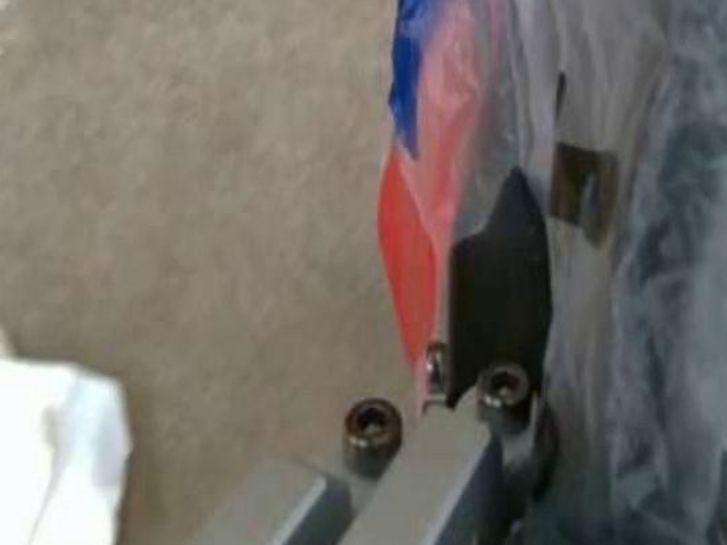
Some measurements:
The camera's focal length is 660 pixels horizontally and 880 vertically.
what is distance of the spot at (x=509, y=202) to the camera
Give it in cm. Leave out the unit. 12.3
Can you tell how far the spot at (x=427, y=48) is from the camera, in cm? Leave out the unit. 14.7
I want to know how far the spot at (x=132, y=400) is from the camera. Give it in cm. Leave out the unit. 45.6
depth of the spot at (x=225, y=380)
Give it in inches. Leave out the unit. 18.0
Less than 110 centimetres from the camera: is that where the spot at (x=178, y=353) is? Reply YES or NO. YES
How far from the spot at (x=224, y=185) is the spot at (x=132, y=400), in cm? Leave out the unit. 12.2
